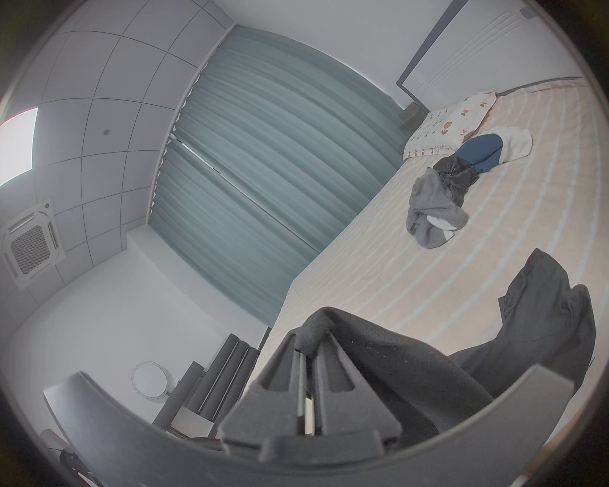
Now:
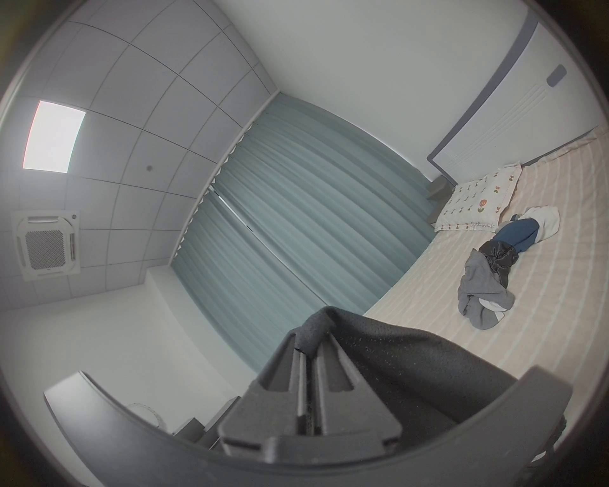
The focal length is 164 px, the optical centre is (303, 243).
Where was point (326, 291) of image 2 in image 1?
[298, 224]
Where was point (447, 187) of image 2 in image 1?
[419, 115]
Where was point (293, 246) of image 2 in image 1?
[259, 181]
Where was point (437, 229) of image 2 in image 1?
[405, 157]
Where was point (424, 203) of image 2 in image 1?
[396, 132]
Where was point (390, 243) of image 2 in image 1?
[358, 172]
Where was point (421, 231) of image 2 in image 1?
[389, 159]
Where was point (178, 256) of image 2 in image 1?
[153, 213]
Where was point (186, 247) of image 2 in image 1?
[158, 201]
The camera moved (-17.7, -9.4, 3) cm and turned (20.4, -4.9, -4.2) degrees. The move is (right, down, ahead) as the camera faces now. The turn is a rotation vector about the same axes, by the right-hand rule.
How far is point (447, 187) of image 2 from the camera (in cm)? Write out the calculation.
Match in image 1: (419, 115)
Lens distortion: too large to triangulate
Depth: about 109.9 cm
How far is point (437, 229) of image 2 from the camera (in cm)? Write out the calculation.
Match in image 1: (405, 157)
Lens distortion: too large to triangulate
Depth: about 109.5 cm
